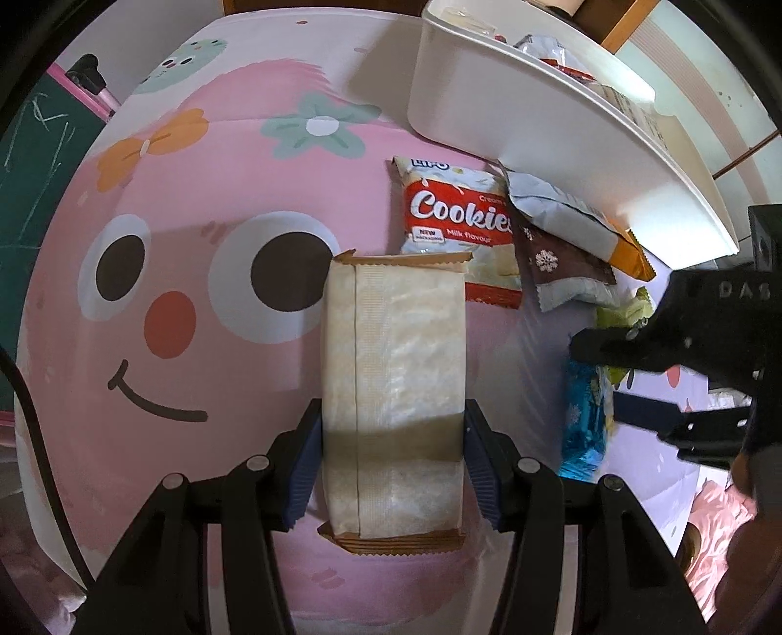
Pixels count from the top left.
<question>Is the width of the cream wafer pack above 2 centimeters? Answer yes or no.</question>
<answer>yes</answer>
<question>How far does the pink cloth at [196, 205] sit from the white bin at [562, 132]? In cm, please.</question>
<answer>~21.1 centimeters</answer>
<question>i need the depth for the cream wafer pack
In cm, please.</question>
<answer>~10.6 centimeters</answer>
